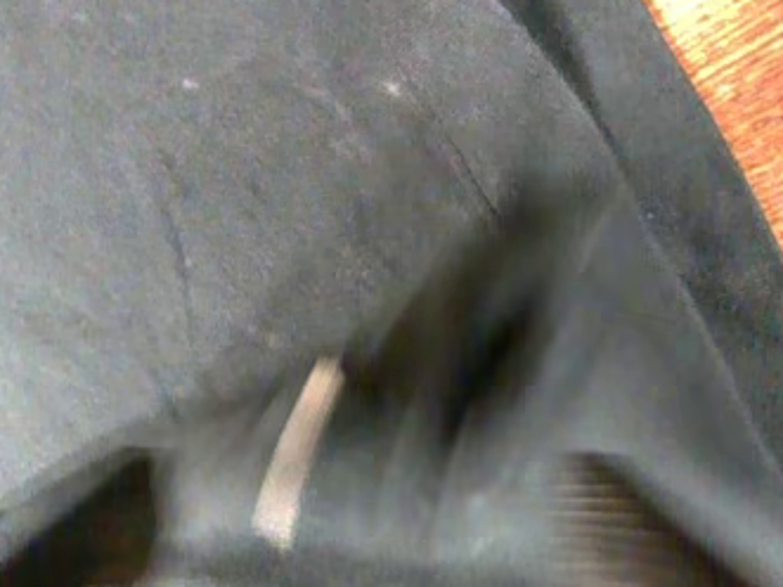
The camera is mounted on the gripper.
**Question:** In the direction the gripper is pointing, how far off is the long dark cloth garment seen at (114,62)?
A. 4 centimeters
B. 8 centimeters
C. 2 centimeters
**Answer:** B

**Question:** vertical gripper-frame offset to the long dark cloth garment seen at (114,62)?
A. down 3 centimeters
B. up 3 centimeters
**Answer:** B

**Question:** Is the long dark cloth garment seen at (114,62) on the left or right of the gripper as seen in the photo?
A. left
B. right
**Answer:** A

